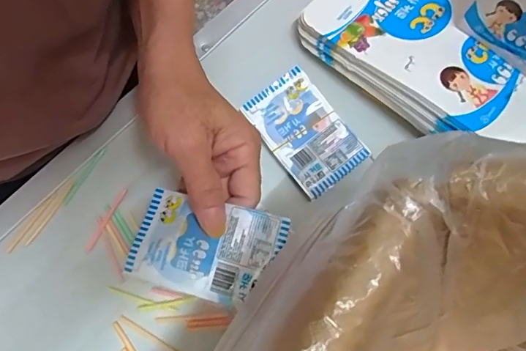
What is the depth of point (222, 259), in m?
0.289
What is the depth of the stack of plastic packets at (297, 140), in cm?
38.7
